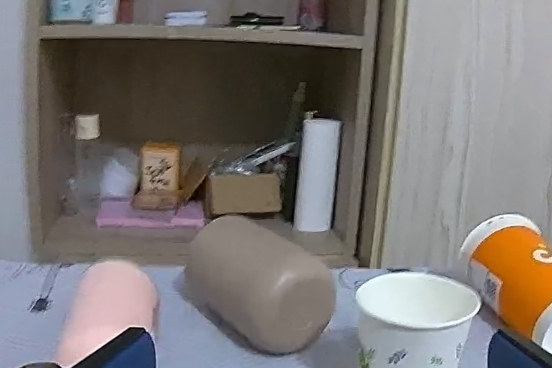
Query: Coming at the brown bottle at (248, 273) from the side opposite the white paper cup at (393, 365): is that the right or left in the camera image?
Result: left
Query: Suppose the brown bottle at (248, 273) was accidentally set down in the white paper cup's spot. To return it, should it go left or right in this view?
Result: left
